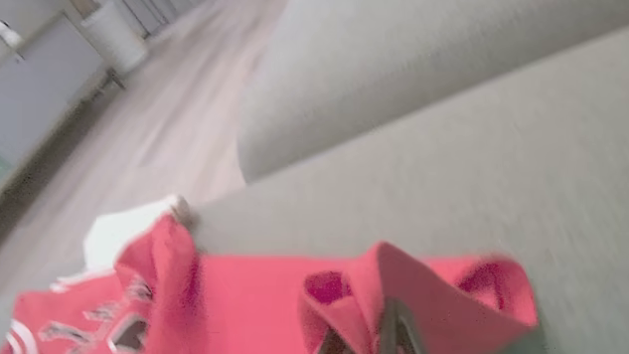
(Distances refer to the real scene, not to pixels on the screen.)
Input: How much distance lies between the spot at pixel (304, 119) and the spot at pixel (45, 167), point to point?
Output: 275 cm
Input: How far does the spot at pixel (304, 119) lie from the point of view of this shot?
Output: 59 cm
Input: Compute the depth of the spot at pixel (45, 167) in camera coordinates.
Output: 291 cm
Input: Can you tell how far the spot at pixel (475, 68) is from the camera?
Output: 50 cm
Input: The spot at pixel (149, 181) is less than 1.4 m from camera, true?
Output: no
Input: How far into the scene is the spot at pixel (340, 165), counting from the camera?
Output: 36 cm
